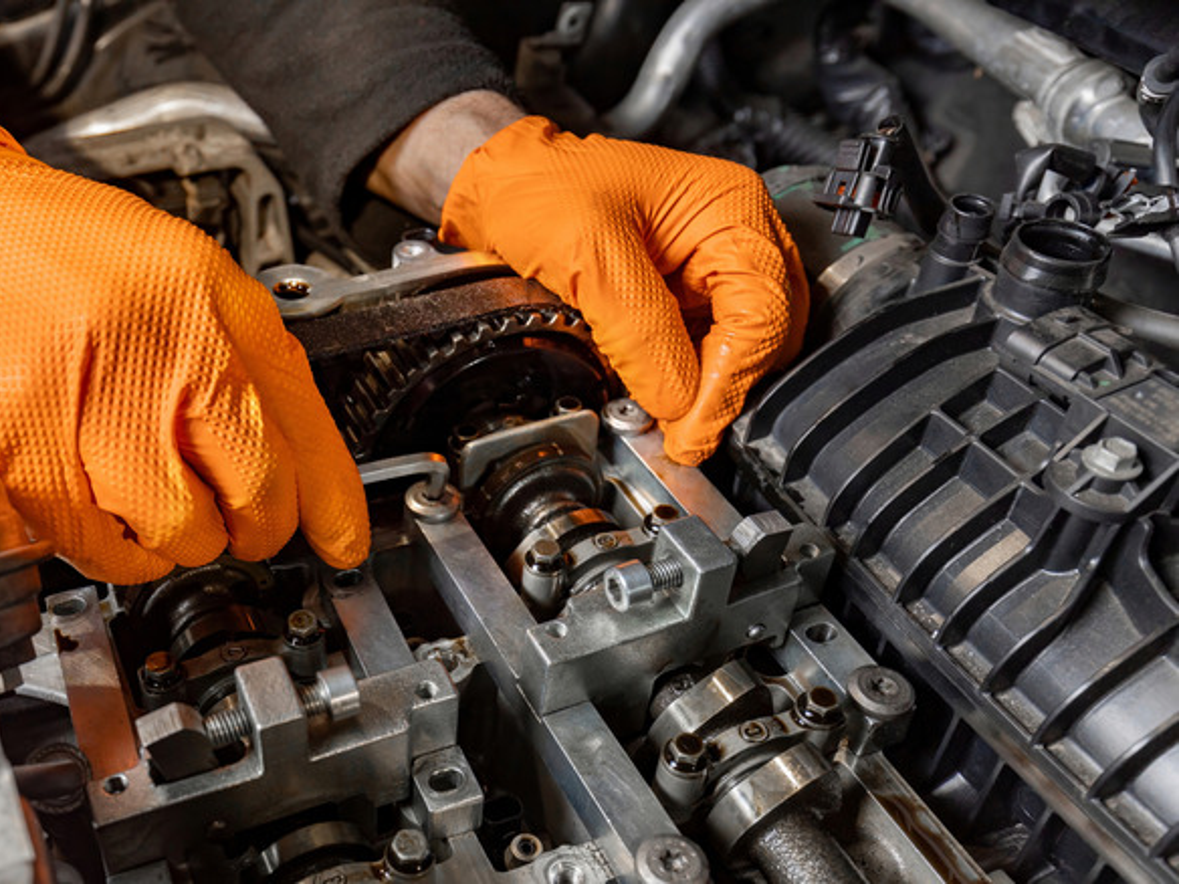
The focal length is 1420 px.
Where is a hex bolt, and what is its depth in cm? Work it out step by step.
Position in the image: (311, 697)
Endpoints: (206, 733), (358, 687)
Size in the image = √((358 − 206)² + (733 − 687)²) = 159 px
True size ≈ 3.8 cm
Distance = focal length × true size / size in the image = 1420 × 3.8 / 159 = 33.9 cm
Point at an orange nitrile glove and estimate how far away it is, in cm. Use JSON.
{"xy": [87, 358], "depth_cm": 35.7}
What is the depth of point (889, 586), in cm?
37.6
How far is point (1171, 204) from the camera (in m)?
0.400
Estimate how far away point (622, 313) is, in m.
0.418
